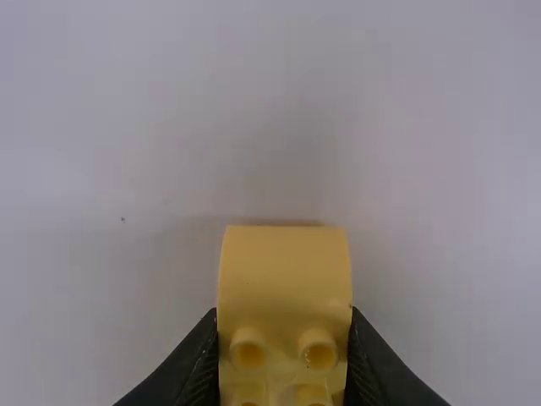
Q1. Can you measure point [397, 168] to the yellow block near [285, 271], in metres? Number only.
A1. 0.045

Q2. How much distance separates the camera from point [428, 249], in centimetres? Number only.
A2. 10.0

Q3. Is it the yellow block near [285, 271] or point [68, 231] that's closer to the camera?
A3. yellow block near [285, 271]

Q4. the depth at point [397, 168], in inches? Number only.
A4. 3.8

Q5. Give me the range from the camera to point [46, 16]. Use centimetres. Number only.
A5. 9.4

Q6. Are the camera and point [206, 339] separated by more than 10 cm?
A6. no

